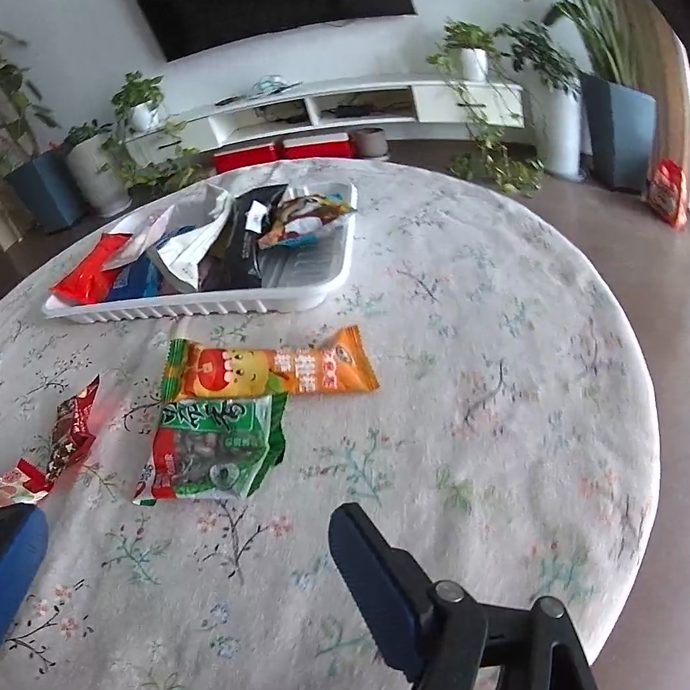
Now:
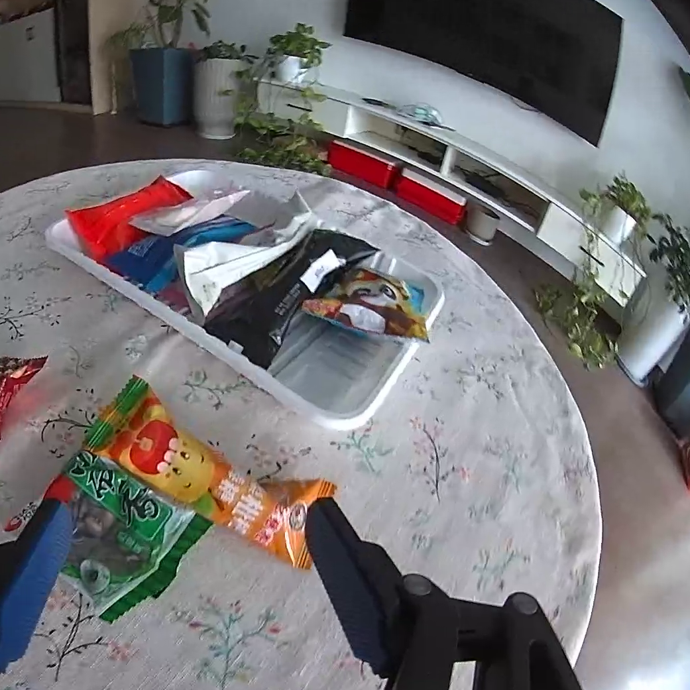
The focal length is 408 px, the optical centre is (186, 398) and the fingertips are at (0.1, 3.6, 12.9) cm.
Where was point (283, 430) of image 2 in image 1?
[298, 324]
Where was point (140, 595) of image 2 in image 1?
[267, 466]
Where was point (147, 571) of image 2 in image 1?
[263, 452]
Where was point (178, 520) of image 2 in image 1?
[262, 406]
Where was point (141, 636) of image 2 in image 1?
[289, 504]
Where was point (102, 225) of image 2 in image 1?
[82, 283]
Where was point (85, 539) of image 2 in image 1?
[202, 463]
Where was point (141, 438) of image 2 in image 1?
[201, 366]
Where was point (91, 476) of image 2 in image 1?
[181, 415]
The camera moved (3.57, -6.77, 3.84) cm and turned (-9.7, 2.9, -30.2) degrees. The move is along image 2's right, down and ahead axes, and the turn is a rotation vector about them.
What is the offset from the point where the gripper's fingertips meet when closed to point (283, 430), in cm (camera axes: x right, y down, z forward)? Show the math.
Match in image 1: (298, 324)
Lens distortion: small
With the camera's turn undone = (298, 324) rotated by (9.7, -2.9, 30.2) degrees = (320, 318)
Disparity in y = 318 - 430 = -112 px
Pixels from centre = 318 - 398 = -80 px
Depth = (focal length * move down - pixels from centre * move ahead) / disparity = (408 * (-6.77) - (-80) * 3.84) / (-112) = (-2762.16 - (-307.2)) / (-112) = -2454.96 / (-112) = 21.9 cm
Right of the camera = (x - centre x) * depth / focal length = (283 - 186) * 21.9 / 408 = 5.2 cm
Down from the camera = (y - centre y) * depth / focal length = (430 - 398) * 21.9 / 408 = 1.7 cm
From the fingertips = (right, down, depth) - fingertips = (5.2, 1.7, 21.9) - (0.1, 3.6, 12.9) = (5.1, -1.9, 9.0) cm
Is that point where the fingertips would close? no
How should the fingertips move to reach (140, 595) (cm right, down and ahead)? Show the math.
Match in image 1: (267, 466)
Lens distortion: too large to triangulate
Depth ≈ 15.3 cm
Right of the camera ≈ -1.9 cm
Down from the camera ≈ 8.1 cm
From the fingertips = (right, down, depth) - fingertips = (-1.9, 8.1, 15.3) - (0.1, 3.6, 12.9) = (-2.0, 4.5, 2.4) cm
Is that point where the fingertips would close? no
